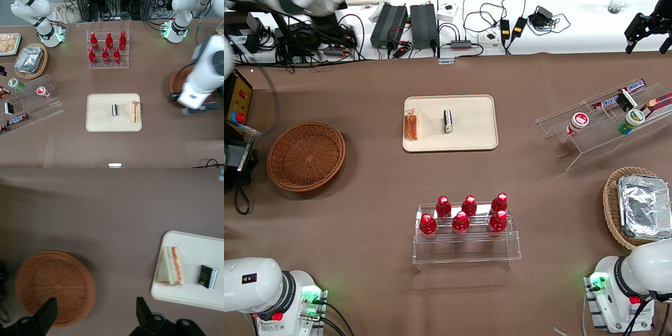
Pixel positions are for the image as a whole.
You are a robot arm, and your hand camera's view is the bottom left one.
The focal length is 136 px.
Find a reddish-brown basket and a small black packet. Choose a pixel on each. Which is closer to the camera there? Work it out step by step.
Reddish-brown basket: at (56, 285), depth ≈ 53.1 cm
Small black packet: at (208, 276), depth ≈ 46.0 cm
Comparison: 46.0 < 53.1
Closer to the camera: small black packet
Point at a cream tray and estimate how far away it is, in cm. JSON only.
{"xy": [196, 290], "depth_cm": 51.5}
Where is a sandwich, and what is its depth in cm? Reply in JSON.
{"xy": [170, 266], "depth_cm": 44.0}
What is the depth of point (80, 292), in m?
0.524
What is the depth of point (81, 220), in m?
0.504
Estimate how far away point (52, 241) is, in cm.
52.0
